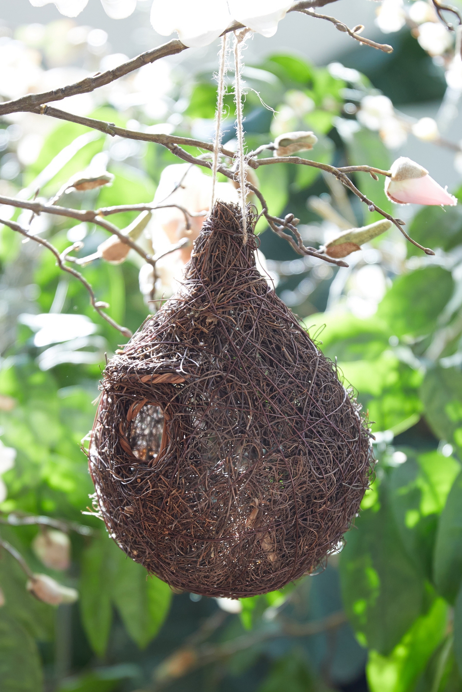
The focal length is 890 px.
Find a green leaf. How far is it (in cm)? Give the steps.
Position in the image: (379, 579)
Opposite edges: (380, 479), (386, 655)
Span in pixels = √((386 − 380)² + (655 − 479)²) = 176 px
Physical span ≈ 14.2 cm
Depth = focal length × physical span / span in pixels = 890 × 14.2 / 176 = 71.8 cm
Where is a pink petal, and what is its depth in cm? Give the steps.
Position in the image: (419, 191)
Opposite edges: (385, 187), (455, 197)
Span in pixels = √((455 − 385)² + (197 − 187)²) = 71 px
Physical span ≈ 3.7 cm
Depth = focal length × physical span / span in pixels = 890 × 3.7 / 71 = 46.4 cm
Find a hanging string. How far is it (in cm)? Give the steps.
Position in the image: (240, 127)
Opposite edges: (236, 33), (244, 243)
Span in pixels = √((244 − 236)² + (243 − 33)²) = 210 px
Physical span ≈ 10.7 cm
Depth = focal length × physical span / span in pixels = 890 × 10.7 / 210 = 45.3 cm
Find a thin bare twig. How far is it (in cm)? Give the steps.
Position in the image: (348, 30)
Opposite edges: (300, 9), (391, 51)
Span in pixels = √((391 − 300)² + (51 − 9)²) = 100 px
Physical span ≈ 5.2 cm
Depth = focal length × physical span / span in pixels = 890 × 5.2 / 100 = 46.3 cm
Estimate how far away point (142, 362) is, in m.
0.467
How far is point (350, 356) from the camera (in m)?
0.741
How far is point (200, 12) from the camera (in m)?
0.405
